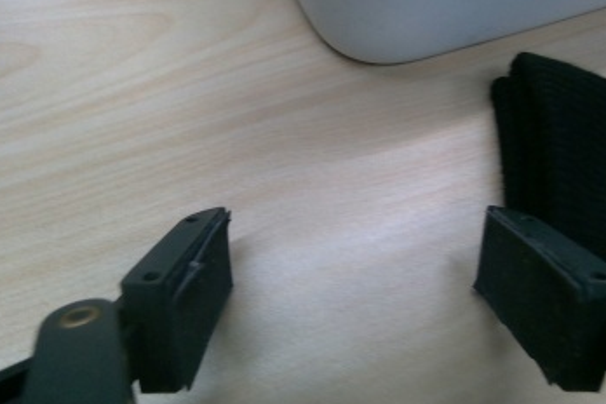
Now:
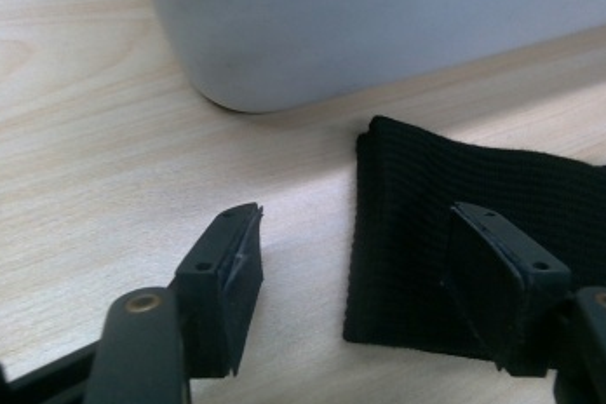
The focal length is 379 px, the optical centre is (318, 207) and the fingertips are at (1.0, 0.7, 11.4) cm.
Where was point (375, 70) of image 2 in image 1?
[513, 11]
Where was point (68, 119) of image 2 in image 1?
[208, 76]
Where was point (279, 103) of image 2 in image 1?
[413, 49]
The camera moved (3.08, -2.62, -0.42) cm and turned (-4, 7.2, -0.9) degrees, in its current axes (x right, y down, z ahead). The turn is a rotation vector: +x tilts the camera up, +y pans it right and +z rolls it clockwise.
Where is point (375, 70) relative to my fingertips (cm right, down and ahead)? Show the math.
Same point in image 1: (513, 11)
Lens distortion: small
Corrected for the turn = (513, 11) rotated by (4, -7.2, 0.9) degrees = (465, -9)
Shift in x = 465 - 375 = 90 px
Pixels from centre = 465 - 318 = 147 px
Depth = (focal length * move right - pixels from centre * move ahead) / shift = (379 * 3.08 - 147 * (-0.42)) / 90 = (1167.32 - (-61.74)) / 90 = 1229.06 / 90 = 13.7 cm
Right of the camera = (x - centre x) * depth / focal length = (375 - 318) * 13.7 / 379 = 2.1 cm
Down from the camera = (y - centre y) * depth / focal length = (70 - 207) * 13.7 / 379 = -5.0 cm
From the fingertips = (right, down, depth) - fingertips = (2.1, -5.0, 13.7) - (1.0, 0.7, 11.4) = (1.1, -5.7, 2.3) cm
Between the fingers? no
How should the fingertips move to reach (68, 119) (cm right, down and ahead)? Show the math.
Same point in image 1: (208, 76)
Lens distortion: small
Corrected for the turn = (208, 76) rotated by (4, -7.2, 0.9) degrees = (153, 36)
Shift in x = 153 - 68 = 85 px
Pixels from centre = 153 - 318 = -165 px
Depth = (focal length * move right - pixels from centre * move ahead) / shift = (379 * 3.08 - (-165) * (-0.42)) / 85 = (1167.32 - 69.3) / 85 = 1098.02 / 85 = 12.9 cm
Right of the camera = (x - centre x) * depth / focal length = (68 - 318) * 12.9 / 379 = -8.5 cm
Down from the camera = (y - centre y) * depth / focal length = (119 - 207) * 12.9 / 379 = -3.0 cm
From the fingertips = (right, down, depth) - fingertips = (-8.5, -3.0, 12.9) - (1.0, 0.7, 11.4) = (-9.5, -3.7, 1.5) cm
Between the fingers? no
